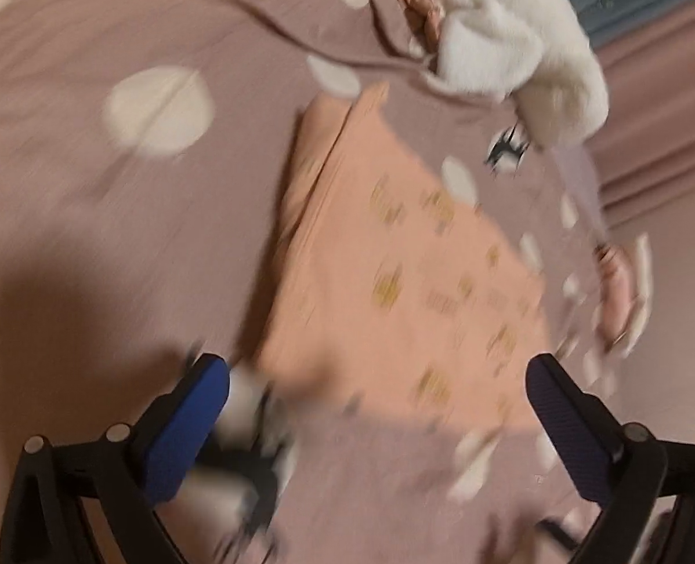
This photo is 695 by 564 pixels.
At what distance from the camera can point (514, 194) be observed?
1.679 feet

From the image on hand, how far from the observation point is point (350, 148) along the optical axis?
211 mm

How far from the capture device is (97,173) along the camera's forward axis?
0.14m

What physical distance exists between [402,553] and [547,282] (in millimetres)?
487

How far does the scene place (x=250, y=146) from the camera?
0.678ft

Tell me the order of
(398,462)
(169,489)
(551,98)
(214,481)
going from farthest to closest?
(551,98) → (398,462) → (214,481) → (169,489)

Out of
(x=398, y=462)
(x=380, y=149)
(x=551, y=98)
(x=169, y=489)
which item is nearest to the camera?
(x=169, y=489)

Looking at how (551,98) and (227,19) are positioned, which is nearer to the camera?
(227,19)

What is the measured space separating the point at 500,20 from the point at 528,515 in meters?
0.62

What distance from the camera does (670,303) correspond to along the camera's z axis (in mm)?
1030

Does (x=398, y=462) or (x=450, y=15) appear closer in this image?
(x=398, y=462)

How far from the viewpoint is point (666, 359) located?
3.111 feet

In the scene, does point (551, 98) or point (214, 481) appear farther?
point (551, 98)

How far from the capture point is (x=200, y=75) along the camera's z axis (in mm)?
189

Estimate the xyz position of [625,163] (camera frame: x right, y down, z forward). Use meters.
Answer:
(1.213, -0.506, 1.144)

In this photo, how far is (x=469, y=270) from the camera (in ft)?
1.05

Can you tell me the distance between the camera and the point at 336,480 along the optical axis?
0.554ft

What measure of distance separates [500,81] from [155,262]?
471 mm

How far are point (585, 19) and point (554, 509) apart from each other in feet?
4.46

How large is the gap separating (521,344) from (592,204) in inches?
35.79

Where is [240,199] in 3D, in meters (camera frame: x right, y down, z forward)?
(-0.061, -0.045, 0.192)

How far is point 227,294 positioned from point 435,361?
0.504ft

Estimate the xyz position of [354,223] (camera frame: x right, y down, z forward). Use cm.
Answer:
(0.4, -3.5, 21.0)
